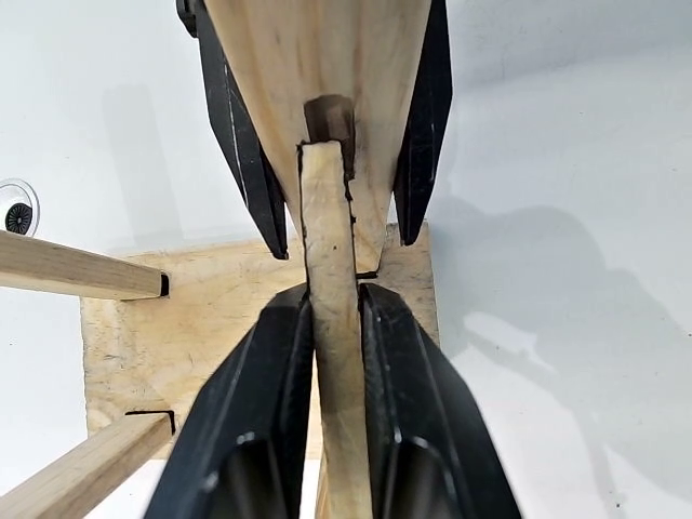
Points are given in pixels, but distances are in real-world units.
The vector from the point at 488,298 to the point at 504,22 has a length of 17.3 cm.
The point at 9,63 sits 25.8 cm from the camera.
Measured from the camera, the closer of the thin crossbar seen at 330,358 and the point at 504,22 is the thin crossbar seen at 330,358.
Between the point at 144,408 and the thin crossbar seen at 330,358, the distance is 19.0 cm.
